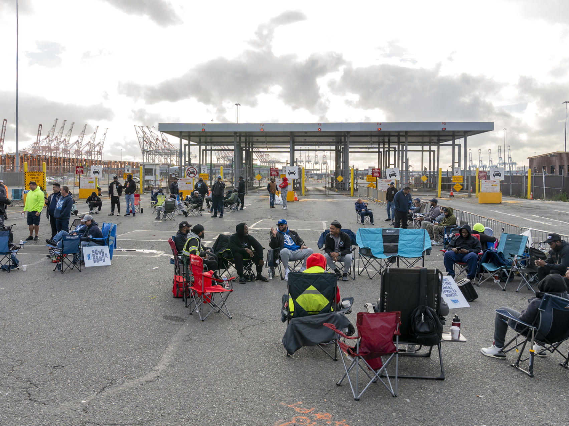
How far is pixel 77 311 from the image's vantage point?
21.6ft

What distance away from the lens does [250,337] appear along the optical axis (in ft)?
18.4

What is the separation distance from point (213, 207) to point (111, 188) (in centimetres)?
476

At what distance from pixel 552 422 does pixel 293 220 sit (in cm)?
1544

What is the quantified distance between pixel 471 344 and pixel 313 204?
2240 centimetres

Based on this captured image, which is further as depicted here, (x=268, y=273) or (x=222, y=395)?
(x=268, y=273)

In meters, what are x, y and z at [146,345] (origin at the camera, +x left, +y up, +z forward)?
(1.62, -1.56, 5.33)

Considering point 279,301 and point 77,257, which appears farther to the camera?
point 77,257

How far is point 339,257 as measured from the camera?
29.2 ft

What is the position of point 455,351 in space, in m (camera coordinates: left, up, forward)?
(-1.98, -1.61, 5.26)

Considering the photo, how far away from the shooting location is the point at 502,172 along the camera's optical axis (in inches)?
1189

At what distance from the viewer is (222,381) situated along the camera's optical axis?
14.4 feet

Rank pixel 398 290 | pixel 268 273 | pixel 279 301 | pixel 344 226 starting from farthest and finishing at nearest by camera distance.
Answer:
pixel 344 226 → pixel 268 273 → pixel 279 301 → pixel 398 290

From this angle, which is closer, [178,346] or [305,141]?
[178,346]

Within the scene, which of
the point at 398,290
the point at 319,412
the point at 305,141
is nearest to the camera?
the point at 319,412

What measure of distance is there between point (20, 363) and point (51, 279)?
4.18m

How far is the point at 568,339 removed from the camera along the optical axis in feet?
18.5

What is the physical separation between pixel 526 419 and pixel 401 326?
1373 mm

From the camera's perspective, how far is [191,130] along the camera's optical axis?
38.8 metres

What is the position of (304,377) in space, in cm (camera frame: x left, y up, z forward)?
(-20, -165, 453)

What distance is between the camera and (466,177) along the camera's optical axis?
167 ft

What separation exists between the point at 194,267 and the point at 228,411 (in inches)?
115

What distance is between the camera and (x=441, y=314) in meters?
4.94
